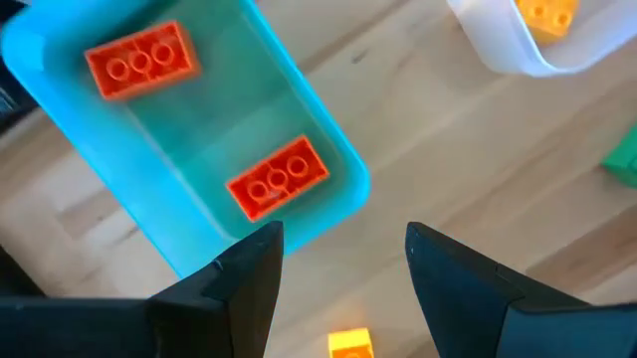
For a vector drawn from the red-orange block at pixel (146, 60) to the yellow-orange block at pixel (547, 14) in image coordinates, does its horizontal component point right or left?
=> right
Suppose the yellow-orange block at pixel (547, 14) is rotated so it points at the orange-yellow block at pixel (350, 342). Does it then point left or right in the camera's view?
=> left
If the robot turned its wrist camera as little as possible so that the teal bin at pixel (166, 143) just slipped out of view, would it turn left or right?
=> right
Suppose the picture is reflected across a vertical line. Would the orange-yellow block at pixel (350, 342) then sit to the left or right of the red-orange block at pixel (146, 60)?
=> left
